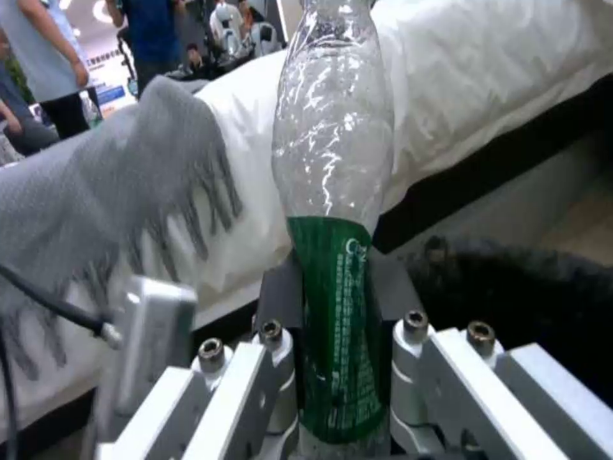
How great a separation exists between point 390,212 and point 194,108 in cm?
42.2

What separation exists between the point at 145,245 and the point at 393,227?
0.494 m

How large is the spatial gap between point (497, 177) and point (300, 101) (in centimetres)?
79.6

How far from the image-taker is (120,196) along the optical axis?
0.480 m

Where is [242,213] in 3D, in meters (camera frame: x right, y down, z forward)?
(-0.104, -0.017, 0.520)

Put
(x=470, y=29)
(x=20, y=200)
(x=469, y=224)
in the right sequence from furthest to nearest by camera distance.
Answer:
(x=469, y=224), (x=470, y=29), (x=20, y=200)

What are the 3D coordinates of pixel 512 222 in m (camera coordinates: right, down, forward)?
(0.543, -0.009, 0.818)

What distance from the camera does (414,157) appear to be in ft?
2.060

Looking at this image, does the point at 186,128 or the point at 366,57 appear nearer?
the point at 366,57

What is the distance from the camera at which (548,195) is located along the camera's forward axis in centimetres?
87.3

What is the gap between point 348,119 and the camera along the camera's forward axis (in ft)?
0.394

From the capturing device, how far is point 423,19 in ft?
2.008

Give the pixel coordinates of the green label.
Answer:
(336, 321)

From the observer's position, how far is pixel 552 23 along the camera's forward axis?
0.651 m

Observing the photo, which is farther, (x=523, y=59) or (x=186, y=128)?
(x=523, y=59)

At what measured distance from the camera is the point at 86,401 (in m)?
0.522

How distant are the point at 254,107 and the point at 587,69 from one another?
2.449 feet

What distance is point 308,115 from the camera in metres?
0.123
